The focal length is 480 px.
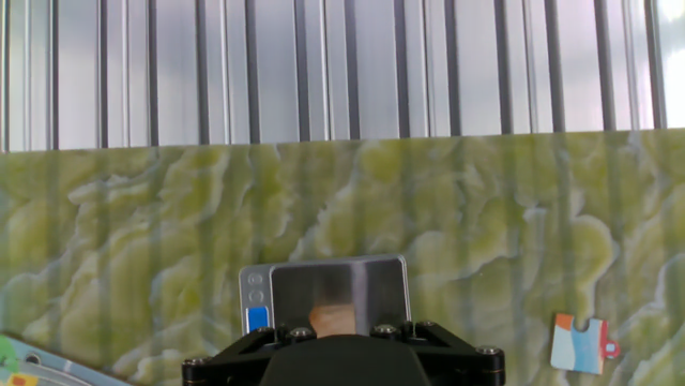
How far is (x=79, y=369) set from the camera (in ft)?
1.228

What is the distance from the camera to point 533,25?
391mm

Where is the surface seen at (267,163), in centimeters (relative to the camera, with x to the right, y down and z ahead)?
(-6.4, -2.9, 38.5)

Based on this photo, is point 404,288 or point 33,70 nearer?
point 404,288

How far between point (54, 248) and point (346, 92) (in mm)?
262

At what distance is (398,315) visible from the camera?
365 millimetres

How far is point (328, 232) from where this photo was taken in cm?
38.2

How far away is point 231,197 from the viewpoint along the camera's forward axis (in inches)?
15.13

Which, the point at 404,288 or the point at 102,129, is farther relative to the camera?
the point at 102,129

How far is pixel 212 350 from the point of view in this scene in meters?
0.379

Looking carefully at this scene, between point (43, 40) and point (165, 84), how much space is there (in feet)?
0.353

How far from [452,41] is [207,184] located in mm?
228

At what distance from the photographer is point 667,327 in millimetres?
376

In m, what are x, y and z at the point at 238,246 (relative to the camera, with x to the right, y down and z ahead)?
(-0.086, 0.036, 0.382)

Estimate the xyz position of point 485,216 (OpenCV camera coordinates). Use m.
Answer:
(0.109, 0.013, 0.381)

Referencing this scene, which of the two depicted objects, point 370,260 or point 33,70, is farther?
point 33,70

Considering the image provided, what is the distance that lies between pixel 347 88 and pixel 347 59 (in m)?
0.024

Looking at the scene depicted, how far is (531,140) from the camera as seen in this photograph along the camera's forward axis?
38.4cm

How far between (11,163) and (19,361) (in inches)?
6.14

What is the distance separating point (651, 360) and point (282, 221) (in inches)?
12.09

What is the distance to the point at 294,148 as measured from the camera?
386 mm
